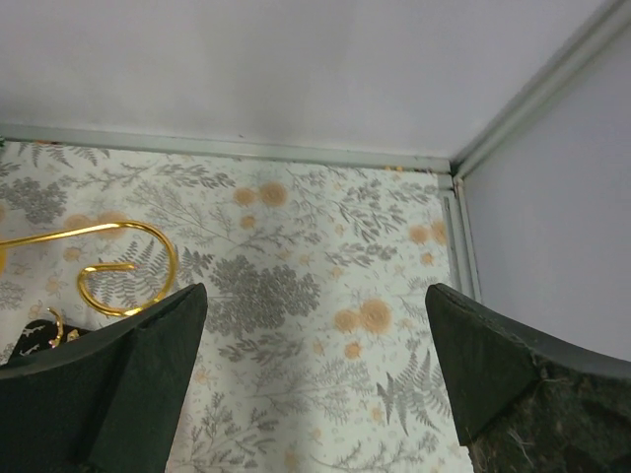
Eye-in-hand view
Please report the distance between the lens and the spot at (543, 425).
1. 0.072 metres 2. 0.136 metres
=> 1
Please report the distance between the lens and the gold hook at pixel (128, 266).
1. 0.478 metres 2. 0.246 metres
=> 1
Please report the distance between the lens and the spot at (13, 196).
1. 0.486 metres 2. 0.126 metres 3. 0.064 metres 4. 0.248 metres
=> 1
Please report the distance between the lens and the spot at (526, 151).
1. 0.510 metres 2. 0.338 metres 3. 0.224 metres
=> 1
Please report the distance between the lens and the spot at (283, 411).
1. 2.095 metres 2. 0.457 metres 3. 0.979 metres
=> 2
Please report the distance between the lens and the spot at (45, 274).
1. 0.867 metres 2. 0.245 metres 3. 0.461 metres
=> 3
I want to know how far the spot at (283, 411) is from the gold hook at pixel (128, 266).
1. 0.494 metres 2. 0.137 metres 3. 0.260 metres 4. 0.072 metres
=> 3
What's the spatial distance between the spot at (13, 196) and the spot at (45, 274)?
1. 0.067 metres 2. 0.116 metres
=> 2
